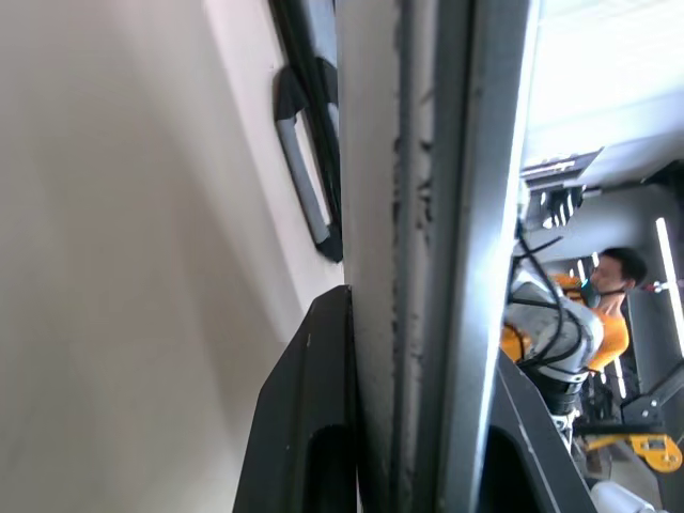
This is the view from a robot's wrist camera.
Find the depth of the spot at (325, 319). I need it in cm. 7.3 centimetres.
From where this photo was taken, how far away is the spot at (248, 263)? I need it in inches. 8.8 inches.
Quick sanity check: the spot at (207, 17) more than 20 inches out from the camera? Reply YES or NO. NO.
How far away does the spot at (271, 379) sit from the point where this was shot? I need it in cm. 6.4 centimetres.
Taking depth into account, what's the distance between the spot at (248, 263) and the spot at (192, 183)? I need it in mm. 51 millimetres.
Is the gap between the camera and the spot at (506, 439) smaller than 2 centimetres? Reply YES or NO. NO.
